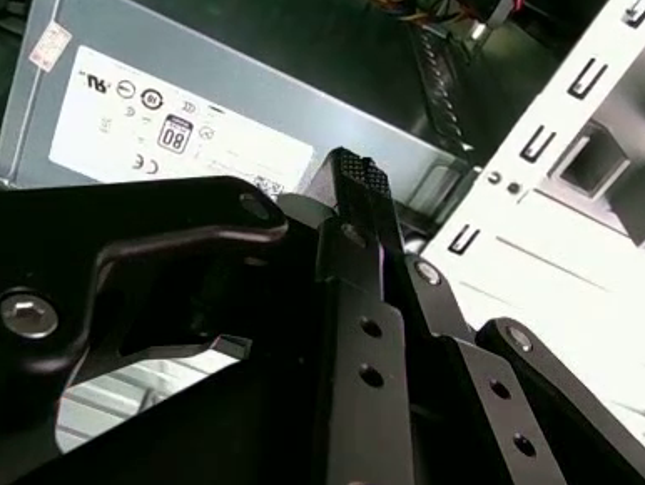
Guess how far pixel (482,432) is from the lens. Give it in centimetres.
8.6 centimetres.
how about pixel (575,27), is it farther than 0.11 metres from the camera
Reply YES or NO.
YES.
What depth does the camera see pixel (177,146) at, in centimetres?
21.0 centimetres.
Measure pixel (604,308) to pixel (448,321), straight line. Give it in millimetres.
371 millimetres.
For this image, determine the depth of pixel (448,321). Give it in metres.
0.115 metres.
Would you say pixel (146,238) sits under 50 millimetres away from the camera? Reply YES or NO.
NO.
